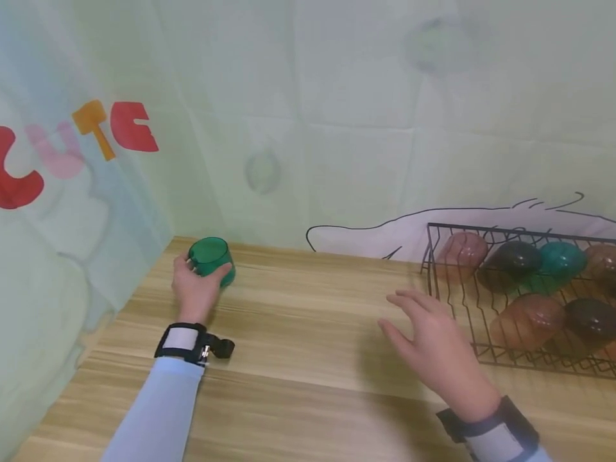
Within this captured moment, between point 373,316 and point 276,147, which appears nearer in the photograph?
point 276,147

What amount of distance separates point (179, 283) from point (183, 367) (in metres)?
0.15

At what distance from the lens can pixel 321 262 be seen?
0.69 metres

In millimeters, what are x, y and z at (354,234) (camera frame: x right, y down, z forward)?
(98, 8, 653)

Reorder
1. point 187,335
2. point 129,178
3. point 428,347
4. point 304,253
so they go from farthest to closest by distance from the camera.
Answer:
point 304,253
point 129,178
point 187,335
point 428,347

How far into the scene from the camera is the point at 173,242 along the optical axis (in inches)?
29.36

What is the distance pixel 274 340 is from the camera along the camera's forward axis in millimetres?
562

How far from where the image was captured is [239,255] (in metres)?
0.70

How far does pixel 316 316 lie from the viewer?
59.5 centimetres

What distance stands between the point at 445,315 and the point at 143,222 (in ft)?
1.88

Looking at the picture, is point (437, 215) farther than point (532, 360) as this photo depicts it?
Yes

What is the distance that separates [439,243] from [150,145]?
1.894 ft

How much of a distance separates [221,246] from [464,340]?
437mm

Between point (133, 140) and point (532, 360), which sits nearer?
point (532, 360)

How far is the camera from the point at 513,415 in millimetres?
326

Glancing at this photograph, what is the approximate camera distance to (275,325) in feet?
1.91

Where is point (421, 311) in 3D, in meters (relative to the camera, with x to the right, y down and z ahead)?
(0.141, 0.111, 0.383)

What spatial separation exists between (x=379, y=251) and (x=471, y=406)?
0.39 meters

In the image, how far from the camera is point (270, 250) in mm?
711

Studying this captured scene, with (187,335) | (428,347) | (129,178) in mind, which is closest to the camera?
(428,347)

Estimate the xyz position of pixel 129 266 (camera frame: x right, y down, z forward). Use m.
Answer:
(-0.342, 0.075, 0.614)

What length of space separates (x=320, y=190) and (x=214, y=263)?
25.0 cm

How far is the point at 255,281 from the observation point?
65.5 centimetres
